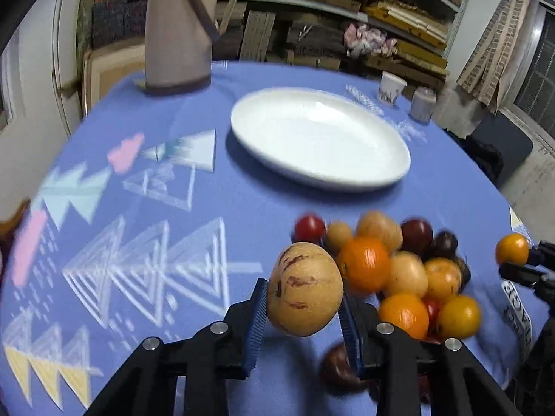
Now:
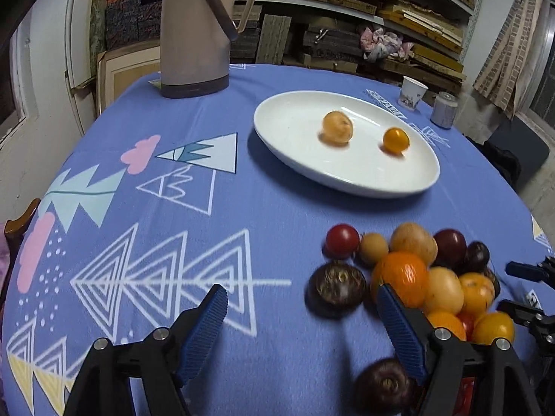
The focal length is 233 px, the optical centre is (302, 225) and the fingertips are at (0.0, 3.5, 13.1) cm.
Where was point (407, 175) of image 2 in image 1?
[377, 168]
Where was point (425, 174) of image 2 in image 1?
[395, 167]
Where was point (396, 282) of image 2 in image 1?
[357, 267]
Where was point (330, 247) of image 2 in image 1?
[298, 235]
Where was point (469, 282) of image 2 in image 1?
[434, 267]
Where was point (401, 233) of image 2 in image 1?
[364, 220]
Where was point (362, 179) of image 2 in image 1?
[332, 172]
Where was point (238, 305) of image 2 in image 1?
[213, 289]
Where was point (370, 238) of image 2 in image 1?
[335, 226]
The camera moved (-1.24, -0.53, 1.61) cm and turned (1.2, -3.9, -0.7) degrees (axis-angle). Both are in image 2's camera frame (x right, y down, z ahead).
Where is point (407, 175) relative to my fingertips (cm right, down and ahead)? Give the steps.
Same point in image 1: (377, 168)
Lens distortion: too large to triangulate
Depth ≈ 28.4 cm
Right of the camera ≈ 13.9 cm
Down from the camera ≈ -6.7 cm
Offset = (right, down, depth) - fingertips = (13.9, -6.7, 28.4) - (0.0, 3.5, 13.1) = (13.9, -10.2, 15.3) cm
Is that point where the fingertips would close? no
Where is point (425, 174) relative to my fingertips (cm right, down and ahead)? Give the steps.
Same point in image 1: (395, 167)
Lens distortion: too large to triangulate
Depth ≈ 27.1 cm
Right of the camera ≈ 16.1 cm
Down from the camera ≈ -6.7 cm
Offset = (right, down, depth) - fingertips = (16.1, -6.7, 27.1) - (0.0, 3.5, 13.1) = (16.1, -10.2, 14.0) cm
Is that point where the fingertips would close? no
